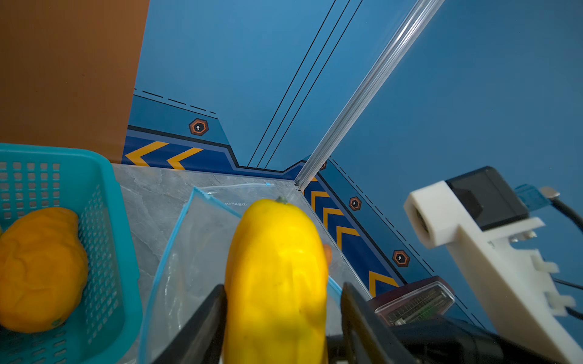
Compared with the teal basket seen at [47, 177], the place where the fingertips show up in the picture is lower.
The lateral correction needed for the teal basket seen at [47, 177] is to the left.
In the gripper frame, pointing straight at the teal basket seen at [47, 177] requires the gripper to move down.
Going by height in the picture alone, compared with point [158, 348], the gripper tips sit higher.
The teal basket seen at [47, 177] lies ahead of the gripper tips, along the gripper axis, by 18 cm.
